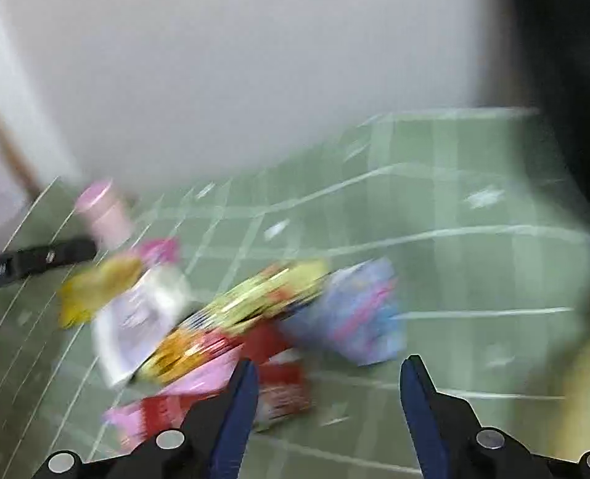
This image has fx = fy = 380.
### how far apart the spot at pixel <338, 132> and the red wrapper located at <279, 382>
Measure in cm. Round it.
19 cm

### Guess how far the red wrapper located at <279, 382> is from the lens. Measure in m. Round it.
0.20 m

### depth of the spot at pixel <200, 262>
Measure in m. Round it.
0.34 m

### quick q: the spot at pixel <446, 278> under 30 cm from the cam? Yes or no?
yes

